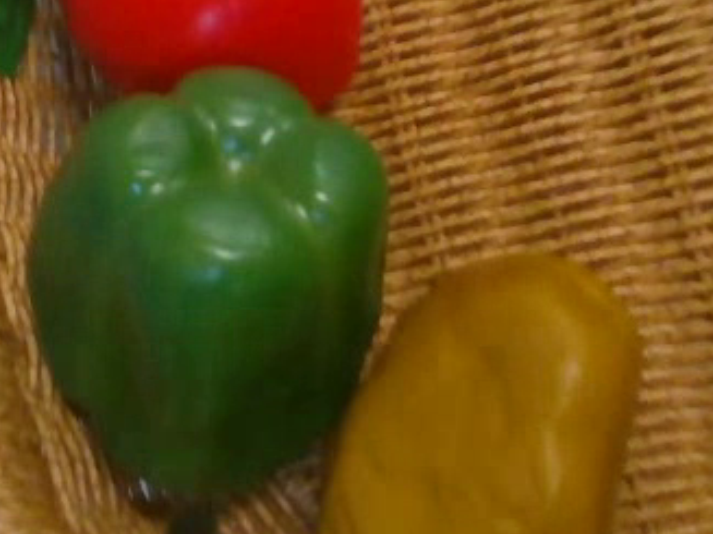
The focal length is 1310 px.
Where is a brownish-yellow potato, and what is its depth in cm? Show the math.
Position in the image: (489, 423)
Edge pixels: (337, 449), (613, 504)
Span in pixels = sqrt((613 - 337)^2 + (504 - 449)^2) = 281 px
True span ≈ 5.5 cm
Distance from the camera = focal length * true span / span in pixels = 1310 * 5.5 / 281 = 25.6 cm
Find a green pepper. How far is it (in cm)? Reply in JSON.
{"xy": [208, 245], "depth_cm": 24.4}
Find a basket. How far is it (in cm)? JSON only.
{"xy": [663, 49], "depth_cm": 31.8}
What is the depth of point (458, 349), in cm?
26.3
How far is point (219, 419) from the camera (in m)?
0.265
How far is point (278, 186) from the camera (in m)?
0.253
